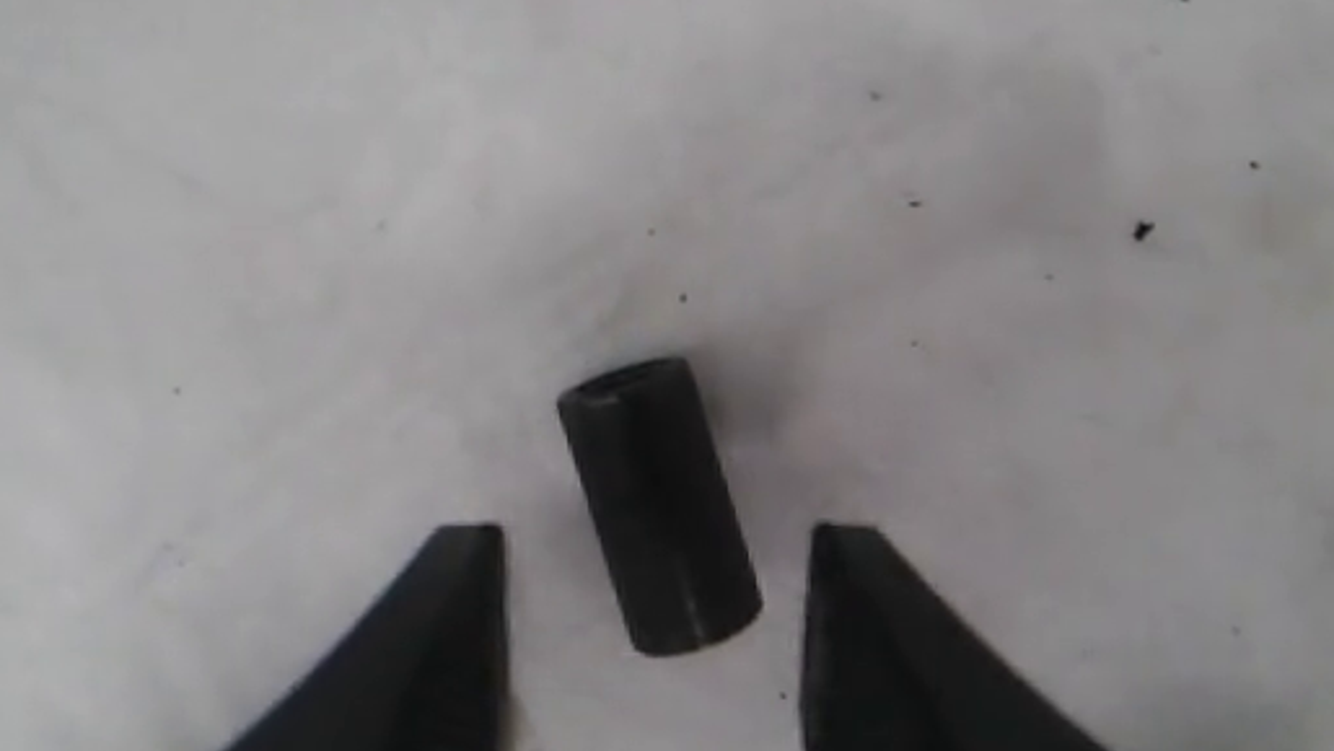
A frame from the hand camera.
the short black sleeve at (x=661, y=506) width estimate:
1.8 cm
the short black sleeve at (x=661, y=506) estimated length:
3.7 cm
range to the short black sleeve at (x=661, y=506):
16.2 cm
